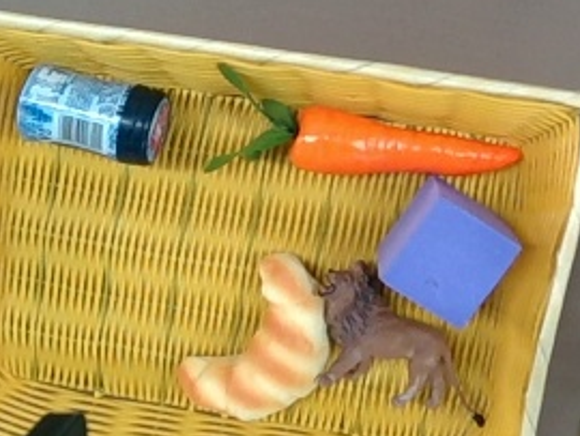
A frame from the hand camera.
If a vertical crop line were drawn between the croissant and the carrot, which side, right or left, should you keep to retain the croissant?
left

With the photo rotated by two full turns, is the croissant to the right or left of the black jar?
right

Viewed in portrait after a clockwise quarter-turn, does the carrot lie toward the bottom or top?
bottom

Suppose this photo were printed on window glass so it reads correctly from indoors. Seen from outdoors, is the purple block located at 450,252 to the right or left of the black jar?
left

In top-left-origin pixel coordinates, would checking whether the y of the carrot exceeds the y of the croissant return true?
no

